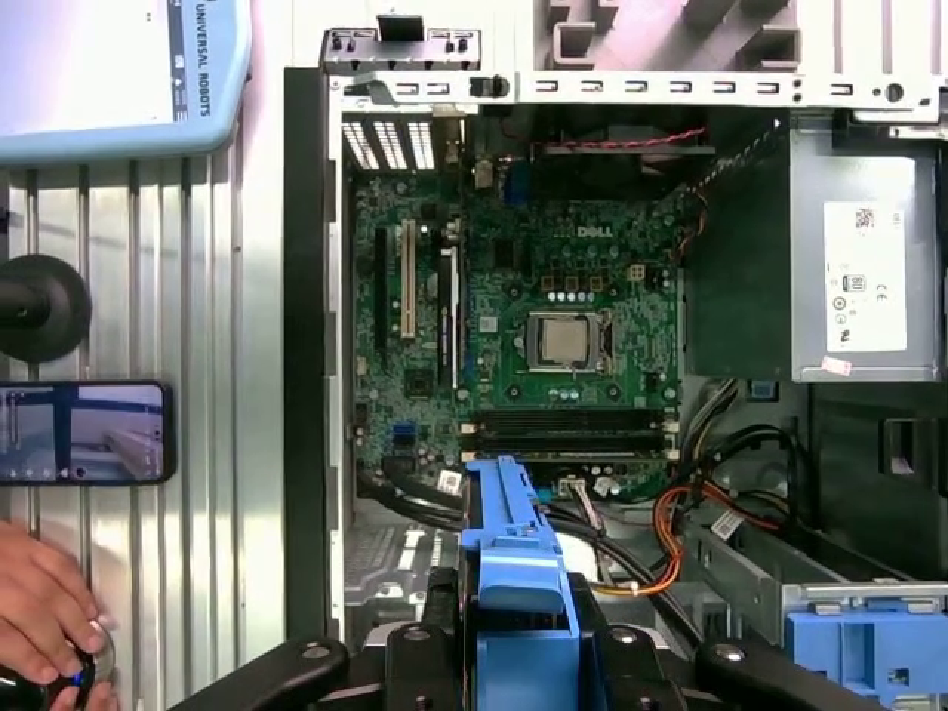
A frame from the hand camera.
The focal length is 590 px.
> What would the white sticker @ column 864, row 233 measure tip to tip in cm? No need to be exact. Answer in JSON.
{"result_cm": 8}
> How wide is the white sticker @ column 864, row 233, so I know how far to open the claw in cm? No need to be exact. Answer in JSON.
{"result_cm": 4}
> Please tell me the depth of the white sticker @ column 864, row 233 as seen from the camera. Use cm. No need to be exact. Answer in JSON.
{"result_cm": 30}
